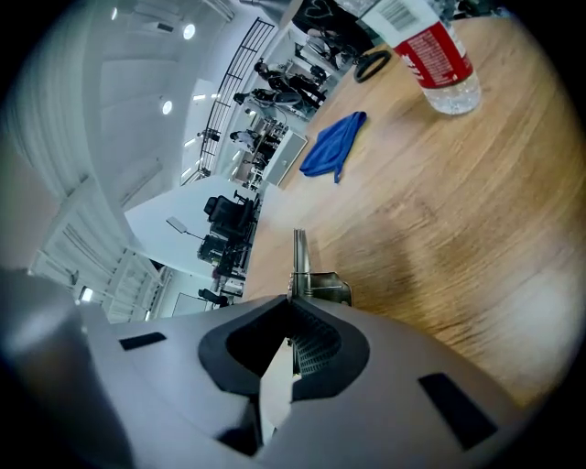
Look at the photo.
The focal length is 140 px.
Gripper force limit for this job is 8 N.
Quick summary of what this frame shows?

A tilted wrist-camera view of a gripper over a wooden table with a few items on it, in a bright white room with people and equipment in the background.

Of the point at (300, 265) and pixel (379, 133), which has the smaller depth? Tell me briefly.

The point at (300, 265) is closest.

How far off is pixel (261, 151) from whoever took this picture? Tell me briefly.

Roughly 285.8 cm from the viewpoint.

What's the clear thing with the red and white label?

a plastic bottle

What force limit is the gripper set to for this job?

The gripper force limit is 8 N.

If you measured straight from pixel (327, 261) to the point at (300, 265) with a ruler, what would you get? Tell me briefly.

Roughly 7.9 cm.

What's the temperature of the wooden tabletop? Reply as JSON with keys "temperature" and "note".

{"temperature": null, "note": "can't tell from a photo"}

